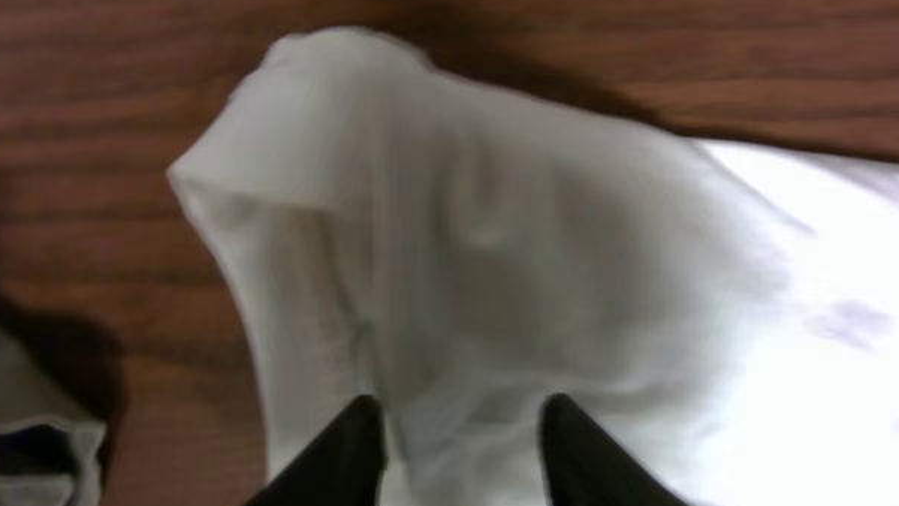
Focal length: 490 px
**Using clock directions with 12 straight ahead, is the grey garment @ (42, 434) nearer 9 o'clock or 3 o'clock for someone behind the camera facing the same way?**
9 o'clock

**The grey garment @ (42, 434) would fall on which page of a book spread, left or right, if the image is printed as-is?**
left

